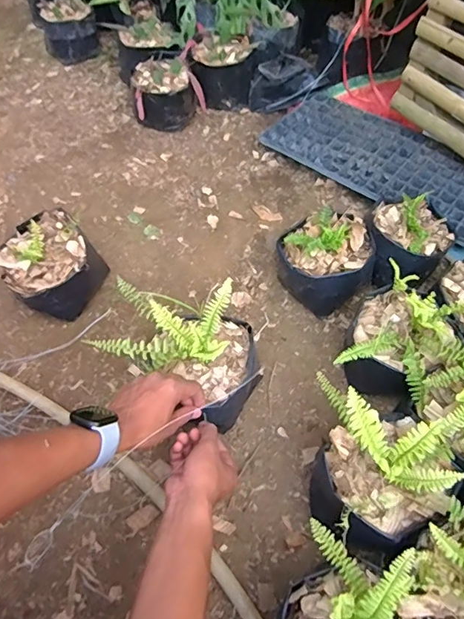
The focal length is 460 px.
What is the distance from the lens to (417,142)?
3.567 ft

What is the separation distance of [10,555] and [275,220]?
74.5 cm

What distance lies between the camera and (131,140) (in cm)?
111.6

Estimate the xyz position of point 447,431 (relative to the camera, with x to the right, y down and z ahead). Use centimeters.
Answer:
(25.2, 14.2, 54.7)

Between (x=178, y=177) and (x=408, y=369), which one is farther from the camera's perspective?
(x=178, y=177)

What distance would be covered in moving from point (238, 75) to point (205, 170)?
11.12 inches

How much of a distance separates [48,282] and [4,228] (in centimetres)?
31.0

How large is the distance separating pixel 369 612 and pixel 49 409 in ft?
1.681

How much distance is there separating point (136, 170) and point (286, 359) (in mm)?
577

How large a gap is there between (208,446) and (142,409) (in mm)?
99

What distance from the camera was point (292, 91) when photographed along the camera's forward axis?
1203 mm

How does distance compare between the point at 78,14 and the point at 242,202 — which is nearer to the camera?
the point at 242,202

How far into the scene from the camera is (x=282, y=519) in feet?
2.233

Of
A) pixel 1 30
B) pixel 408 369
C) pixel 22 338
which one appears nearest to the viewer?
pixel 408 369

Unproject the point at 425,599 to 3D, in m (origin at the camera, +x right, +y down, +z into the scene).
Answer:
(0.205, 0.306, 0.505)

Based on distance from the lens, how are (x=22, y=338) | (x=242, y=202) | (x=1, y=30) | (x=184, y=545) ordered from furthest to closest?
1. (x=1, y=30)
2. (x=242, y=202)
3. (x=22, y=338)
4. (x=184, y=545)

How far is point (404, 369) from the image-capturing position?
66.5 cm

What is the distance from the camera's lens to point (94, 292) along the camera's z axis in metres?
0.855

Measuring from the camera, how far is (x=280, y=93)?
1208 millimetres

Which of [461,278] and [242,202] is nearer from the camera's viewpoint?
[461,278]

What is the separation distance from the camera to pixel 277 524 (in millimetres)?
677

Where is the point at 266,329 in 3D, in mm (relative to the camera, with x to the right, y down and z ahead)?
(63, 35, 851)

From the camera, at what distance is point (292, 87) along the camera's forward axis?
119.6 centimetres
